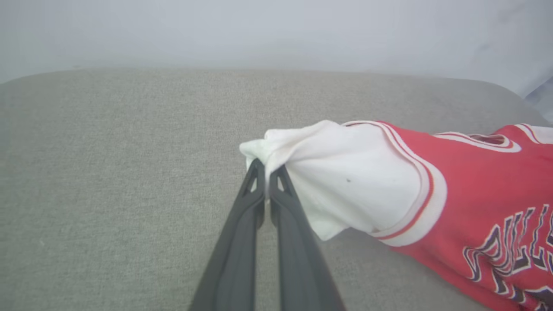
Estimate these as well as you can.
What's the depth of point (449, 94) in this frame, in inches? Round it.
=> About 16 inches
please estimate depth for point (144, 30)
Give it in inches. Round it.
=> About 17 inches
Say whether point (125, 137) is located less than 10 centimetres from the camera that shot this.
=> No
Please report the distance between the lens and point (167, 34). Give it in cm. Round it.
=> About 44 centimetres
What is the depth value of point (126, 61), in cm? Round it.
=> About 46 centimetres
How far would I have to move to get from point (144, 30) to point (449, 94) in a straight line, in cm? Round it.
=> About 63 centimetres
